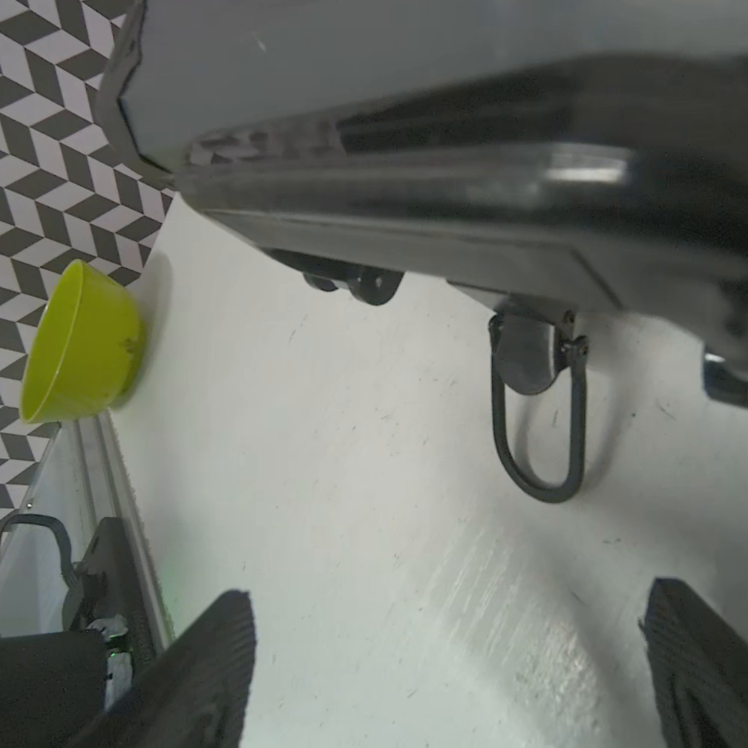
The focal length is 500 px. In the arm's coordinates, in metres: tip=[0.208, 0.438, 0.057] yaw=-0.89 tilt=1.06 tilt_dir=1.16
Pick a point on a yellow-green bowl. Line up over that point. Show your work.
Yellow-green bowl: pixel (87, 344)
Spot straight below the gripper: (542, 595)
Error right in the image ~ -0.298 m
Error up in the image ~ 0.128 m
Image right, in the arm's axes = (cos(yaw), sin(yaw)) = (cos(-0.89), sin(-0.89)) = (0.629, -0.777)
Image up, in the arm's axes = (-sin(yaw), cos(yaw)) = (0.777, 0.629)
Move = error right * image right + error up * image up = -0.298 * (0.629, -0.777) + 0.128 * (0.777, 0.629) = (-0.088, 0.312) m
New position = tip + move = (0.208, 0.438) + (-0.088, 0.312) = (0.120, 0.750) m
Length of the move = sqrt((-0.088)**2 + 0.312**2) = 0.324 m
Lined up before moving (within 0.02 m)? 0.324 >= 0.02, so no
